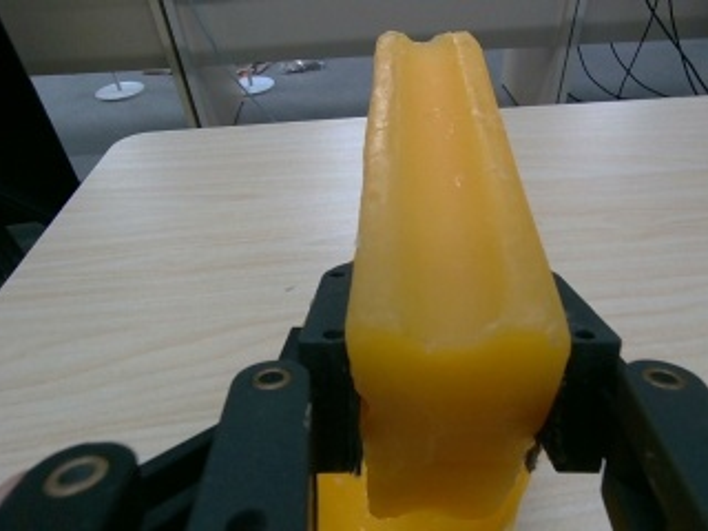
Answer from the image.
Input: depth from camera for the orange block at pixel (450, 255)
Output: 7.6 centimeters
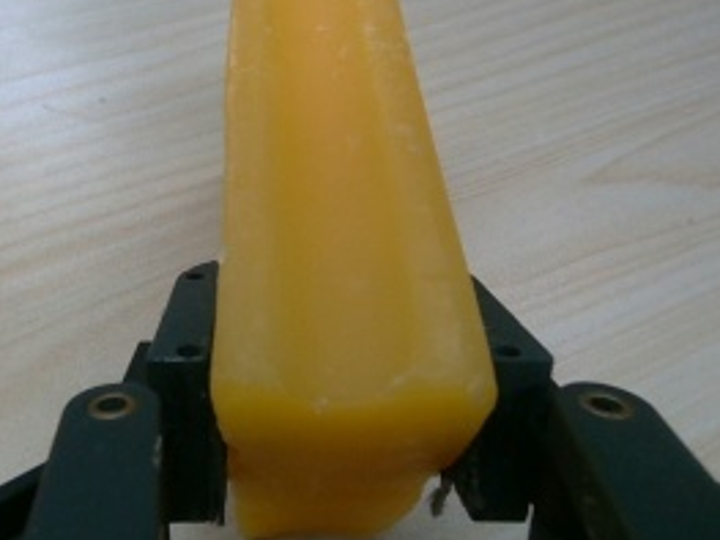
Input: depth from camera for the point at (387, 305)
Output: 7.2 centimeters
